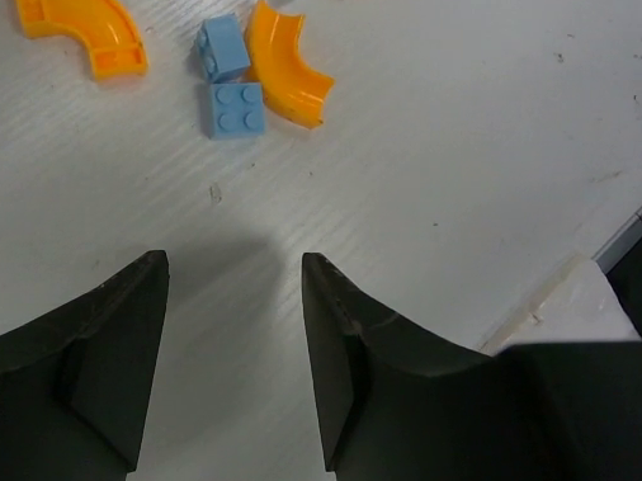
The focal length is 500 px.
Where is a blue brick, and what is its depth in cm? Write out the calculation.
Location: (220, 39)
Opposite edges: (212, 18), (230, 78)
Span in pixels = sqrt((230 - 212)**2 + (78 - 18)**2) = 63 px
Real span ~ 1.8 cm
Depth = focal length * real span / span in pixels = 500 * 1.8 / 63 = 14.3 cm
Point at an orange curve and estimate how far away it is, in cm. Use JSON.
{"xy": [58, 4], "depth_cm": 14.2}
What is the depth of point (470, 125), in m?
0.185
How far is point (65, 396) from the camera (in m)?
0.072
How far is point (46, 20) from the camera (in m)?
0.139
